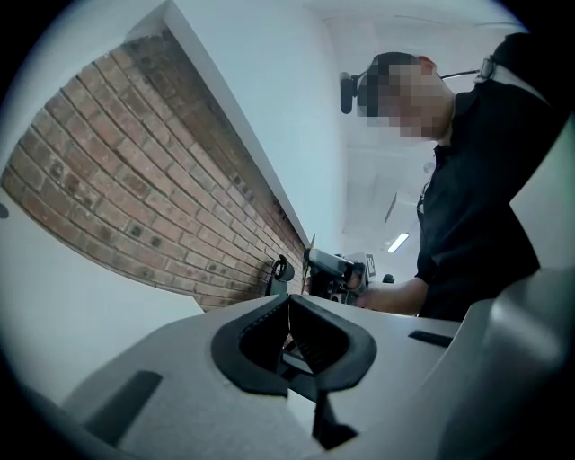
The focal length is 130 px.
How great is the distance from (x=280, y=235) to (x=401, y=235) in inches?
130.05

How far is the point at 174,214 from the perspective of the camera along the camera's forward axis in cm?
41.1

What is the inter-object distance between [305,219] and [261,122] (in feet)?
2.43

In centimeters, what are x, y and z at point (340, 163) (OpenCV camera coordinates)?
(73.7, -88.3, 173.1)

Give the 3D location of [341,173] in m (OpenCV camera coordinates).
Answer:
(0.850, -0.832, 1.958)

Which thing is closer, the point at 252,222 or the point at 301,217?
the point at 252,222

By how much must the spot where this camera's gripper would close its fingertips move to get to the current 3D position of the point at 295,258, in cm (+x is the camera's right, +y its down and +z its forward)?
(7.8, 28.8, 134.8)

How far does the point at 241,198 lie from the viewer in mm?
670

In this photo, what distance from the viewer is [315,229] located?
1.39 metres

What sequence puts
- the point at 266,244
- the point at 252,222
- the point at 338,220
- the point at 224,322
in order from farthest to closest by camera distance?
the point at 338,220, the point at 266,244, the point at 252,222, the point at 224,322

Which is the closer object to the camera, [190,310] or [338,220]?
[190,310]

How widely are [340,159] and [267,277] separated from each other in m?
1.75

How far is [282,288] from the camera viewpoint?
0.99 meters

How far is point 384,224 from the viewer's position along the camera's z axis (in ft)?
9.24

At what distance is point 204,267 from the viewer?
0.56 m

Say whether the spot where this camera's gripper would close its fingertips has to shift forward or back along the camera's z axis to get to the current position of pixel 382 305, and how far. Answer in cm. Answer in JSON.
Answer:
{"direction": "forward", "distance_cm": 13.2}

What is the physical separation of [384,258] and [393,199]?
2.63 m

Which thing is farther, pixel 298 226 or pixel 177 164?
pixel 298 226

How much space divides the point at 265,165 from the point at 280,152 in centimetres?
10.4

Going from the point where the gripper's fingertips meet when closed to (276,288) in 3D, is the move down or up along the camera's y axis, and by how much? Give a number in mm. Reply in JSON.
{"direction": "down", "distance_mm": 349}

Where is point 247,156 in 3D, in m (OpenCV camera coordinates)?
(-0.201, -0.358, 0.632)

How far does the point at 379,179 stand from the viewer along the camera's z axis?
2108 millimetres

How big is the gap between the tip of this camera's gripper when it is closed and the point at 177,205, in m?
0.53

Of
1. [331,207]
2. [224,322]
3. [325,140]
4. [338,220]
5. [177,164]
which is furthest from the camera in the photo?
[338,220]

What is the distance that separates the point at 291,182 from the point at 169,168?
597 mm

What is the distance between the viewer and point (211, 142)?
0.46 metres

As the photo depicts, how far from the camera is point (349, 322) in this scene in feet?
0.21
